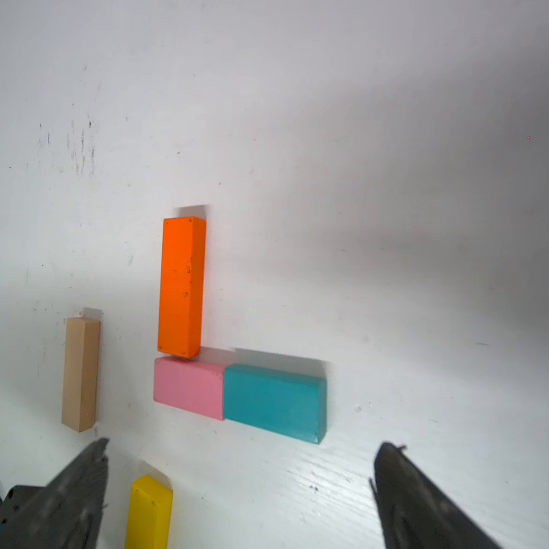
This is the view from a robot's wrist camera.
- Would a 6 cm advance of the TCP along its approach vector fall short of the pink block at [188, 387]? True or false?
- true
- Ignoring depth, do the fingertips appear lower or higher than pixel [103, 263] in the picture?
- lower
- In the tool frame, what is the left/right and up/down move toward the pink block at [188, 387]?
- 3.3 cm left, 5.7 cm down
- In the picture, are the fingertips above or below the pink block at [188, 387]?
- below
